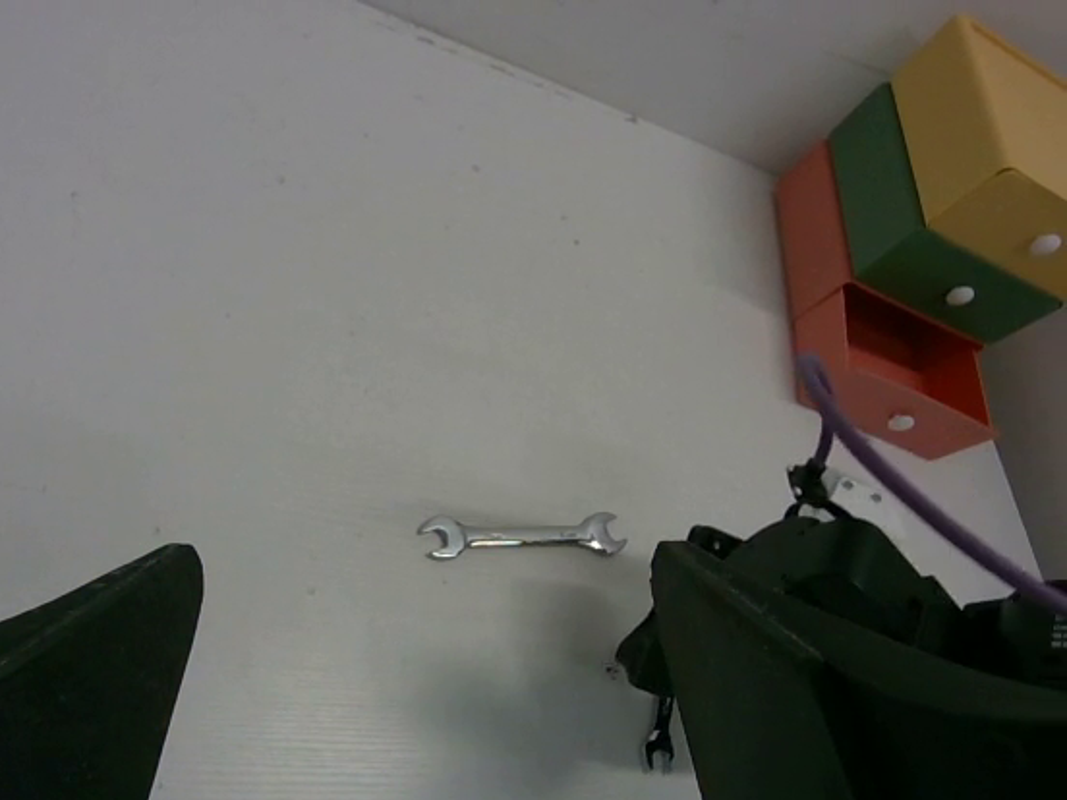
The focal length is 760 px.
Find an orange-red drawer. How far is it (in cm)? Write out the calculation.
Location: (905, 397)
Edge pixels: (795, 324), (991, 422)
Size in the image = √((991 - 795)² + (422 - 324)²) = 219 px
True size ≈ 19.3 cm
Distance from the camera = focal length · true size / size in the image = 760 · 19.3 / 219 = 67.0 cm
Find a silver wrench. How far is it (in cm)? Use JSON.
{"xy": [592, 536], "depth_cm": 51.9}
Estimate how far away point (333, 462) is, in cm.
46.8
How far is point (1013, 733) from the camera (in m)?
0.053
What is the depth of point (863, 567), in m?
0.279
